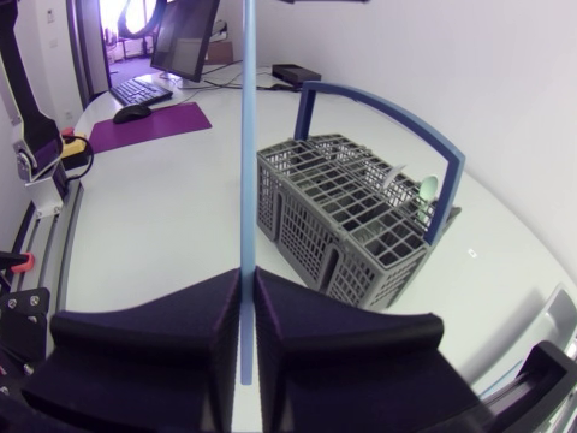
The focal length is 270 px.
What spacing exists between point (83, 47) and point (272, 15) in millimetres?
3659

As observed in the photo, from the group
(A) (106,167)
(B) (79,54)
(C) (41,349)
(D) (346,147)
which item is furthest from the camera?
(B) (79,54)

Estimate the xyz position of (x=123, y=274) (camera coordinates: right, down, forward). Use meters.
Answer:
(-0.217, 0.081, 0.310)

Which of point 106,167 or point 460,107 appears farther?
point 460,107

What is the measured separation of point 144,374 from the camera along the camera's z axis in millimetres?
36

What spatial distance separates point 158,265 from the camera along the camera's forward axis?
332 millimetres

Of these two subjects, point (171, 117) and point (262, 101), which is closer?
point (171, 117)

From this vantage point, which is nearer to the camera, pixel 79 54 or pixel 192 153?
pixel 192 153

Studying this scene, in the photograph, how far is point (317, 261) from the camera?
0.966ft

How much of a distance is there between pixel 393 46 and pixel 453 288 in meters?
0.722

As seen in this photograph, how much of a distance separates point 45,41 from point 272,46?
222.0cm

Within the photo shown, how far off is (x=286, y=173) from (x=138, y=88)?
0.986 meters

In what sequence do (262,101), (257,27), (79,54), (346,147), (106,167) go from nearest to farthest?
1. (346,147)
2. (106,167)
3. (262,101)
4. (257,27)
5. (79,54)

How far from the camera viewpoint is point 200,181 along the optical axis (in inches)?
18.92

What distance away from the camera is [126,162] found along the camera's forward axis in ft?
1.691

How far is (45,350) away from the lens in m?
0.170

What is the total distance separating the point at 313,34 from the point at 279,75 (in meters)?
0.250

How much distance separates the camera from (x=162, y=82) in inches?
40.73

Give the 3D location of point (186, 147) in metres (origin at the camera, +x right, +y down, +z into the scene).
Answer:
(-0.229, -0.158, 0.578)

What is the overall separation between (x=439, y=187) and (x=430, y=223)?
0.384m

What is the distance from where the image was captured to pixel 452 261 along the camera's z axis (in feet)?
1.255

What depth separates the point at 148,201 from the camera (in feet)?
1.399

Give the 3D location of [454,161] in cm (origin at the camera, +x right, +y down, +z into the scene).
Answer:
(13.6, -4.1, 18.9)
